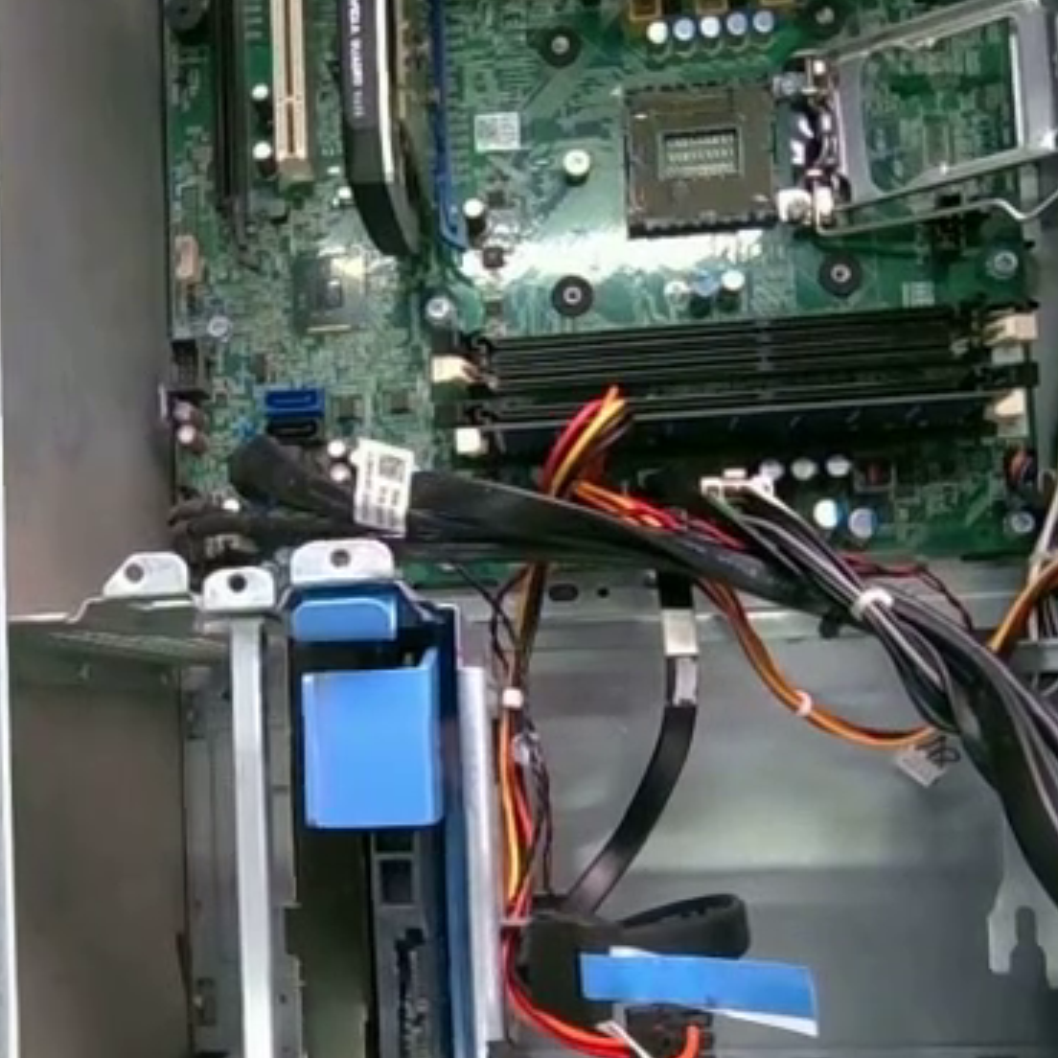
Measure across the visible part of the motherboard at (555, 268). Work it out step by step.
True size ≈ 24.3 cm
Edges: (171, 268), (1030, 268)
Size in pixels = 1030 − 171 = 859 px
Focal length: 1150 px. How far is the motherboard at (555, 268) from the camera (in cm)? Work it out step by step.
Distance = focal length × true size ÷ size in pixels = 1150 × 24.3 ÷ 859 = 32.5 cm
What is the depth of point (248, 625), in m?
0.196
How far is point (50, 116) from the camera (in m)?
0.264
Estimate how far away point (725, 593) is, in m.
0.285
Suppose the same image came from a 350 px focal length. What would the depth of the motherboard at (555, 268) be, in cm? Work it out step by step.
Distance = focal length × true size ÷ size in pixels = 350 × 24.3 ÷ 859 = 9.9 cm
